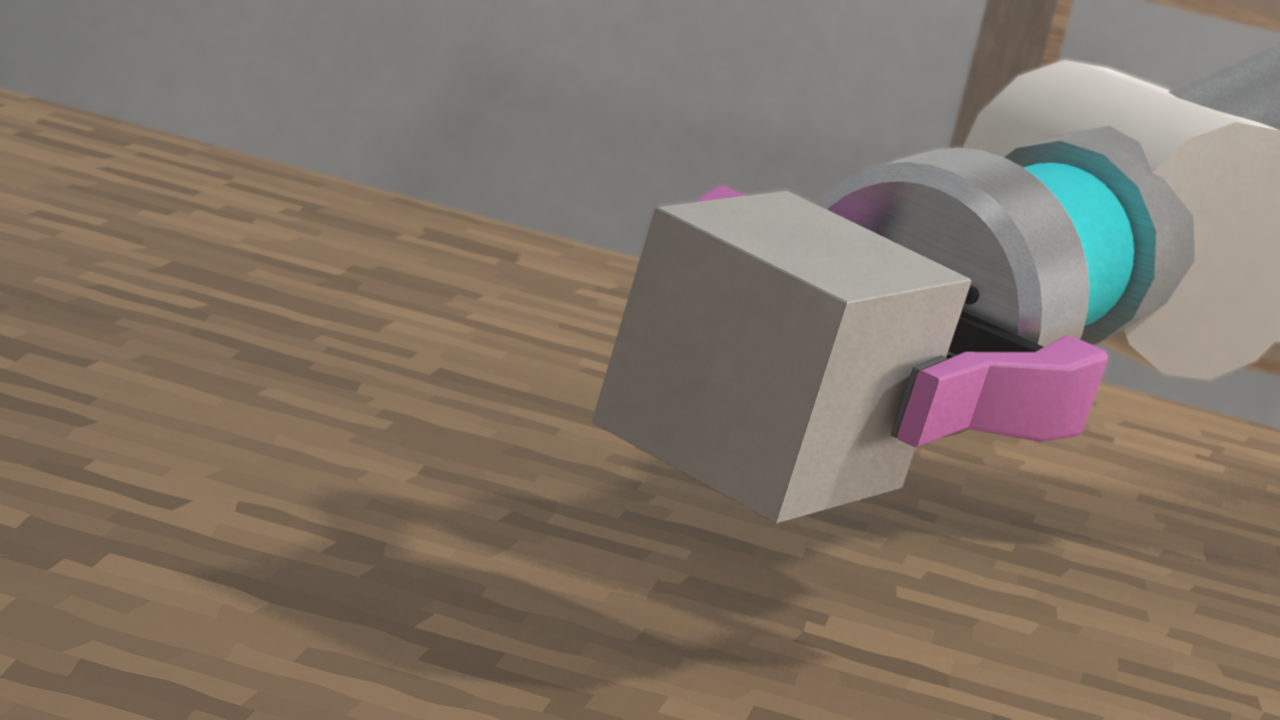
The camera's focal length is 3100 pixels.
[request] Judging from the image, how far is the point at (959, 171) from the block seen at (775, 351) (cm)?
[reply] ~12 centimetres
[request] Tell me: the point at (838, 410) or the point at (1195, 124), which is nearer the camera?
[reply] the point at (838, 410)
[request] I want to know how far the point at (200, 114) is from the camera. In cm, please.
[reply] ~431 centimetres
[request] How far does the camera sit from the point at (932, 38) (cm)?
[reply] ~436 centimetres
